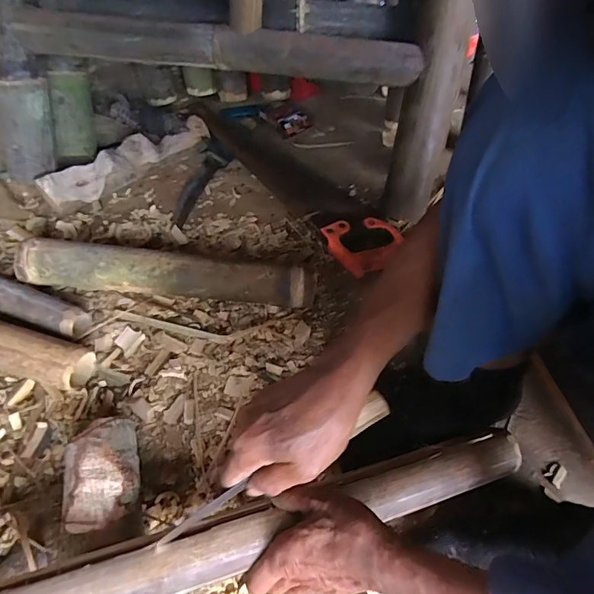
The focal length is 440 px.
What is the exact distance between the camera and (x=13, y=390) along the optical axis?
0.548m

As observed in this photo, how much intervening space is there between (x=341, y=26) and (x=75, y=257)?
1.737 ft

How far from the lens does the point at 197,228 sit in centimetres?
72.6

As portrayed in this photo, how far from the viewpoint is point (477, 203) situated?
24.2 centimetres

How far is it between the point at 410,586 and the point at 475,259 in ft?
0.829

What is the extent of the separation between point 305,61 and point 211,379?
474mm

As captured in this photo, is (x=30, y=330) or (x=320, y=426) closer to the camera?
(x=320, y=426)

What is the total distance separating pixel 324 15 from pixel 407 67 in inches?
6.28

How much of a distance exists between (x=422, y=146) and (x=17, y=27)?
60.8 cm

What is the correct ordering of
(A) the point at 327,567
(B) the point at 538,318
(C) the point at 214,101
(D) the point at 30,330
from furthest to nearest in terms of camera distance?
1. (C) the point at 214,101
2. (D) the point at 30,330
3. (A) the point at 327,567
4. (B) the point at 538,318

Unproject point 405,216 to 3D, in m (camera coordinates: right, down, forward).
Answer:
(0.184, -0.136, 0.739)

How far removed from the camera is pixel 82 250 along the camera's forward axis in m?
0.597

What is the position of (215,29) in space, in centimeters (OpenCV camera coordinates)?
(-11.8, -38.9, 63.4)

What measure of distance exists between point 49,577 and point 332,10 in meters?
0.794

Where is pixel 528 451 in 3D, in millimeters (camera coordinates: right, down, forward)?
(292, 195, 549)

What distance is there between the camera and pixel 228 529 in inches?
15.95

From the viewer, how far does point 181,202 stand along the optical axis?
0.747 metres

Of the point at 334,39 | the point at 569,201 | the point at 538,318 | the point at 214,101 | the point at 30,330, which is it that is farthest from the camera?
the point at 214,101

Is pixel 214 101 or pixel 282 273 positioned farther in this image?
pixel 214 101

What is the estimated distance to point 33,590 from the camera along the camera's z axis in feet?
1.173

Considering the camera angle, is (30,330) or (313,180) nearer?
(30,330)

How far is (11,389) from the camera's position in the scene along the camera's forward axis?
548mm

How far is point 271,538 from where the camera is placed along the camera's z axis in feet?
1.333
